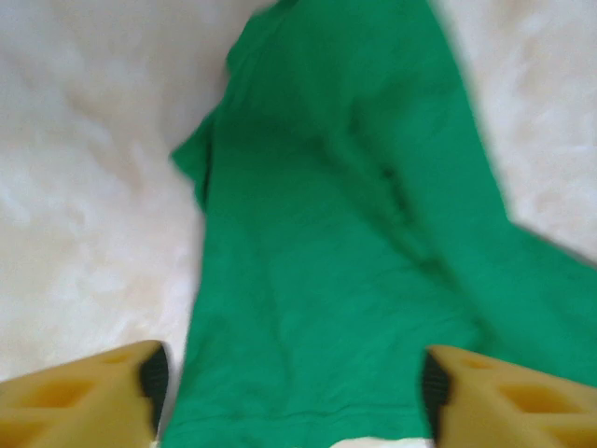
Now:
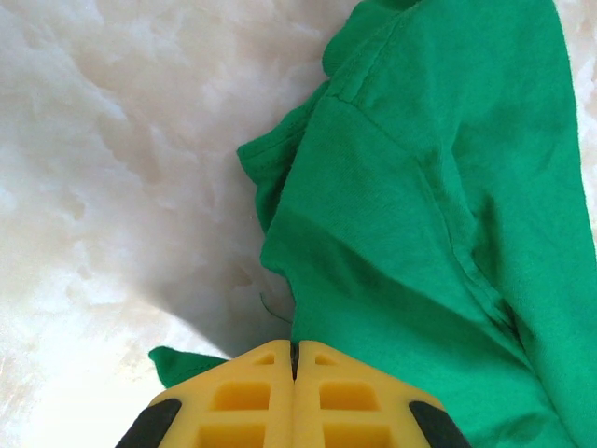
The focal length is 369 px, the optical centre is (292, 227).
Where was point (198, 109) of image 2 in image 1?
[169, 126]
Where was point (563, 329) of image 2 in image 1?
[503, 283]
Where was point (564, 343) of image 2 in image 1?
[505, 294]
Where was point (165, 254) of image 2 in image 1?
[154, 246]
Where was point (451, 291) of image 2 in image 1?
[398, 258]
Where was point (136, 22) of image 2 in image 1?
[111, 61]
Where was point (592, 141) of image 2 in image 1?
[526, 117]
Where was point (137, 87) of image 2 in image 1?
[117, 113]
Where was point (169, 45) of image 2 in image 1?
[140, 76]
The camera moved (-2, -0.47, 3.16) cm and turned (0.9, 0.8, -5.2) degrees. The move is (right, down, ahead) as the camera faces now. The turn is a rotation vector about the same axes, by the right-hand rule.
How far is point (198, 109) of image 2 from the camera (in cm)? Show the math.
Match in image 1: (169, 126)
Lens distortion: small
Corrected for the turn = (169, 126) rotated by (-0.9, -0.8, 5.2) degrees = (173, 121)
Parallax in x = 173 - 198 = -25 px
Pixels from centre = 173 - 292 = -119 px
Depth = (focal length * move right - pixels from centre * move ahead) / parallax = (369 * (-2) - (-119) * 3.16) / (-25) = (-738 - (-376.04)) / (-25) = -361.96 / (-25) = 14.5 cm
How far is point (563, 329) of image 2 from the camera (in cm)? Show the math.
Match in image 1: (503, 283)
Lens distortion: small
Corrected for the turn = (503, 283) rotated by (-0.9, -0.8, 5.2) degrees = (491, 307)
Parallax in x = 491 - 563 = -72 px
Pixels from centre = 491 - 292 = 199 px
Depth = (focal length * move right - pixels from centre * move ahead) / parallax = (369 * (-2) - 199 * 3.16) / (-72) = (-738 - 628.84) / (-72) = -1366.84 / (-72) = 19.0 cm
